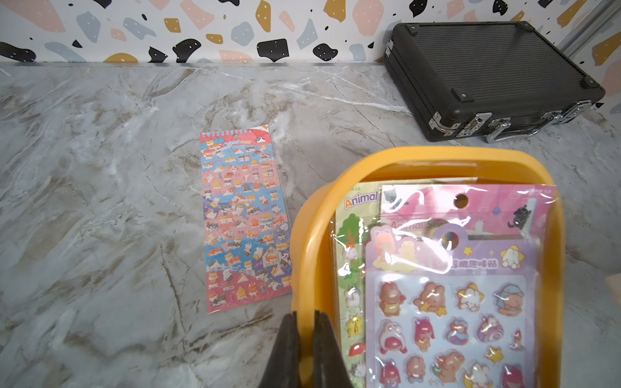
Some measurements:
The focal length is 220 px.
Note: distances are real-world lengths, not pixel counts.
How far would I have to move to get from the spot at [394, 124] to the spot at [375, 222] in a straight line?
Close to 284 millimeters.
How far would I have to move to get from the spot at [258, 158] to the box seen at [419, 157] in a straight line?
Close to 225 millimeters.
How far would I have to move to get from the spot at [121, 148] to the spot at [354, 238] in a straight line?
Close to 315 millimeters.
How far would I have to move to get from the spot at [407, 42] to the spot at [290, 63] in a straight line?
Close to 199 millimeters.
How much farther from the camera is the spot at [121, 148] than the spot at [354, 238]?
Around 159 millimeters deeper.
